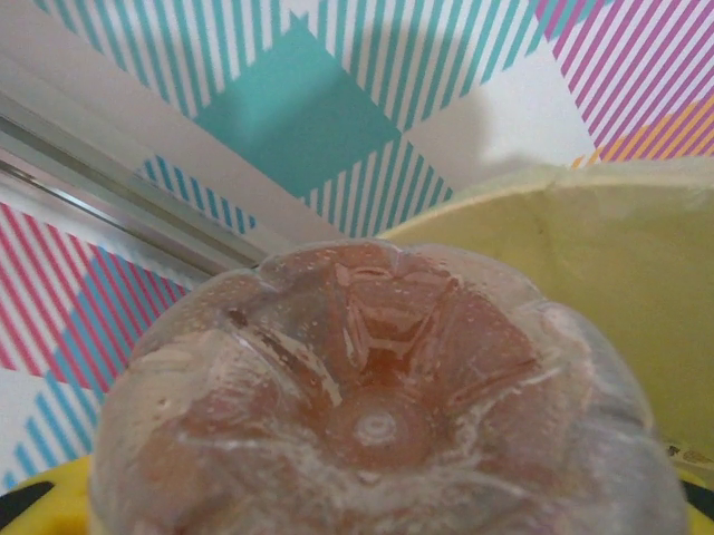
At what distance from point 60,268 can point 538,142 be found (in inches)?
11.62

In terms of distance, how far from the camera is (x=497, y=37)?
214 mm

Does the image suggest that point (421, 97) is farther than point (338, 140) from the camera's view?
No

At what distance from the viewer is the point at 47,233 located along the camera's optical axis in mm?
255

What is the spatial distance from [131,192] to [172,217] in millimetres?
30

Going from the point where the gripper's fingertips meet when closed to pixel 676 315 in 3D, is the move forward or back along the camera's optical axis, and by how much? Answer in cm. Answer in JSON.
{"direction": "forward", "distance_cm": 4.6}

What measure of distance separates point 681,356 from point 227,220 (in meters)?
0.275

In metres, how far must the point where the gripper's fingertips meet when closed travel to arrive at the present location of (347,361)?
0.016

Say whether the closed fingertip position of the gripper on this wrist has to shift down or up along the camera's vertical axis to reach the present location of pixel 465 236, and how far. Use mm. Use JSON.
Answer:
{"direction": "up", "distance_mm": 46}

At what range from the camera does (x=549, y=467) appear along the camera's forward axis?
64 mm

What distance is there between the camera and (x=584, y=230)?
0.129m

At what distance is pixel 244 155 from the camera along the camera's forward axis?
27.3 centimetres

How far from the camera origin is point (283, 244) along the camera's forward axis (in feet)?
1.136

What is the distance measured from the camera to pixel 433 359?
0.294 ft

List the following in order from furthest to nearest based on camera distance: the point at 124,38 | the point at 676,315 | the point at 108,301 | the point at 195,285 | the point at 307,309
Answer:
the point at 195,285 → the point at 108,301 → the point at 124,38 → the point at 676,315 → the point at 307,309

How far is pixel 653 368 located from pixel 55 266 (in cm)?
30.4

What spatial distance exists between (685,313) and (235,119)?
0.229m

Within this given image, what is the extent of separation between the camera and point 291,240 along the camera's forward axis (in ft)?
1.124

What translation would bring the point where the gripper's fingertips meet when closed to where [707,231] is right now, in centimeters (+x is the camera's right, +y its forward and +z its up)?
(8.6, 1.2, 4.4)

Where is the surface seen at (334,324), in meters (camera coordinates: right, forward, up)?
(-0.004, 0.095, -0.012)

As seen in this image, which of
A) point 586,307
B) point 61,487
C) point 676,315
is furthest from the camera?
point 586,307

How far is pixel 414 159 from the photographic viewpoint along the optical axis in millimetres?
278

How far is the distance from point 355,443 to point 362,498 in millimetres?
20

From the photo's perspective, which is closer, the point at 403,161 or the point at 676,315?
the point at 676,315

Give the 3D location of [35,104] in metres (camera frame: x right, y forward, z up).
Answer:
(-0.173, 0.238, 0.091)

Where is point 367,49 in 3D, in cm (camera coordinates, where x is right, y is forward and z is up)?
(0.9, 21.9, 11.0)

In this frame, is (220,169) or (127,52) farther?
(220,169)
